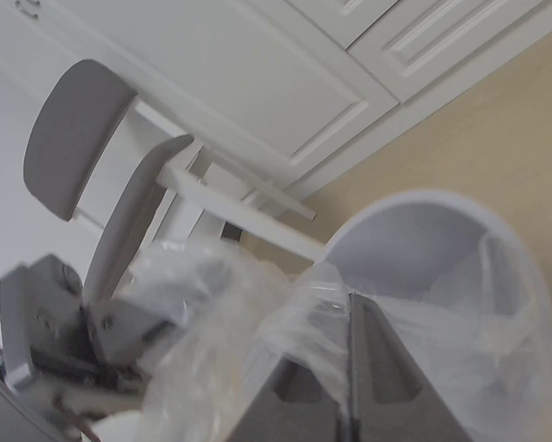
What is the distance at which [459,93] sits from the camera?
44.6cm

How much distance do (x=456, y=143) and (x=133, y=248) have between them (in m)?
0.57

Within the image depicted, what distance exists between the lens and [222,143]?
0.74 meters

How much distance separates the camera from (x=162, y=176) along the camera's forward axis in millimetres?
317

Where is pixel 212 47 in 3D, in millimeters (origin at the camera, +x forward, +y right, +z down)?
(496, -154, -355)

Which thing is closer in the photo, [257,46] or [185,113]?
[257,46]

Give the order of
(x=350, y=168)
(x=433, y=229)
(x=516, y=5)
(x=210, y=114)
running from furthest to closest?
(x=350, y=168), (x=210, y=114), (x=516, y=5), (x=433, y=229)

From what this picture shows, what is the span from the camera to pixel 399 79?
0.46 meters

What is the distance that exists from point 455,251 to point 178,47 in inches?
25.25

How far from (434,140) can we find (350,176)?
0.893ft

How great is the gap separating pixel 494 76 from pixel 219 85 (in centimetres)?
62.6

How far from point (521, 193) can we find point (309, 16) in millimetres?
477

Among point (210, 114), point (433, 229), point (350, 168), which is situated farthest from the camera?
point (350, 168)

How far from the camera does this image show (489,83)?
0.38m

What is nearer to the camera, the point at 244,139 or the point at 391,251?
the point at 391,251

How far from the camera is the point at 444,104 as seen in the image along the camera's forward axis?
480mm

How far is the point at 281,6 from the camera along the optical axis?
39.0 cm

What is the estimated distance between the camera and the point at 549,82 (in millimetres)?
257

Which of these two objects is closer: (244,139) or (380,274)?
(380,274)

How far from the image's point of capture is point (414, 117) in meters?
0.53

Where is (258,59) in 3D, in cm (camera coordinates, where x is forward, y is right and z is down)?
(49.7, -5.1, -33.2)

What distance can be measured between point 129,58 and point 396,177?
0.71 metres

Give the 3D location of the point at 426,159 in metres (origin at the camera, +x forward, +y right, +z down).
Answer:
(0.487, 0.315, -0.123)
